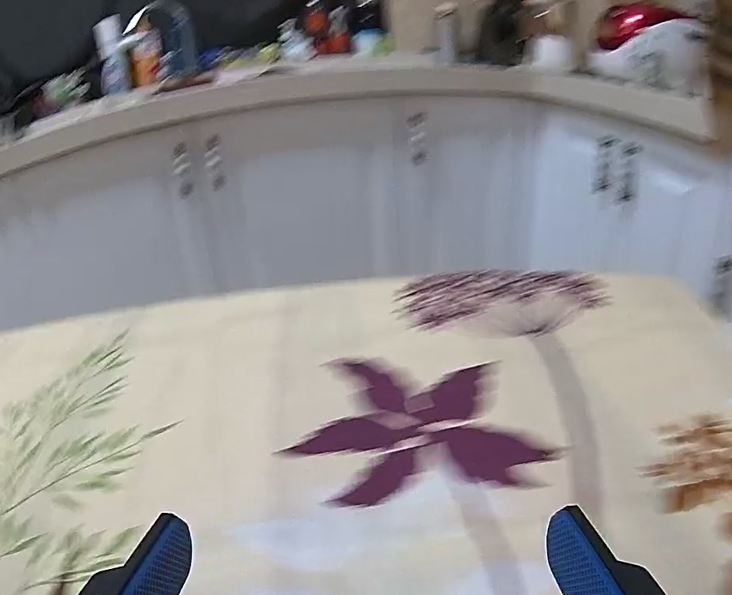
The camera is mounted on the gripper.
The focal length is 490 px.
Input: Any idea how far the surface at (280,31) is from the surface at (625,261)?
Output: 1.225 meters
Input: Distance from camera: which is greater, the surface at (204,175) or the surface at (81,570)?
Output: The surface at (204,175)
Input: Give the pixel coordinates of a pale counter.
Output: (283,80)
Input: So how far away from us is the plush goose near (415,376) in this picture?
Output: Plush goose not visible
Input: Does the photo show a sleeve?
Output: No
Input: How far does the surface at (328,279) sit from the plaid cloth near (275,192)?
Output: Not in the image
